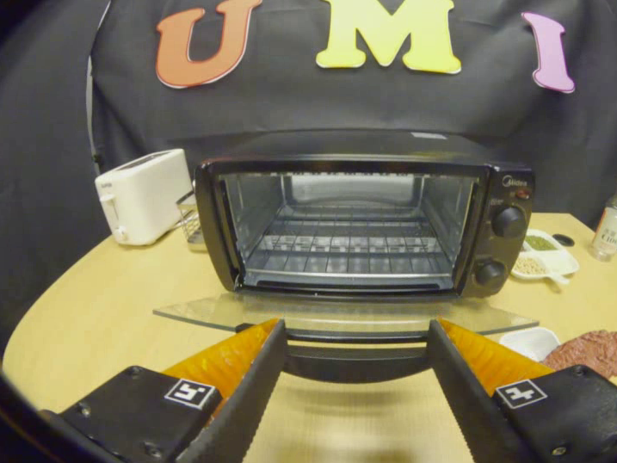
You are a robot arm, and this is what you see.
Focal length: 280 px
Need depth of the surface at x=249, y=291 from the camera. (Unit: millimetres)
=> The depth is 313 mm.
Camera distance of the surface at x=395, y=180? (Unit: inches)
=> Maybe 17.3 in.
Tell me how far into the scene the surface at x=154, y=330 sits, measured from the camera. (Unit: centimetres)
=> I'd estimate 29.1 cm.
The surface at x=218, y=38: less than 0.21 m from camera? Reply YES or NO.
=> NO
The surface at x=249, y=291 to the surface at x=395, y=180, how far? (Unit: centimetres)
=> Roughly 30.6 cm.
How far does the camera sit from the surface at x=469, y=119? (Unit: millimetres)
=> Approximately 531 mm.
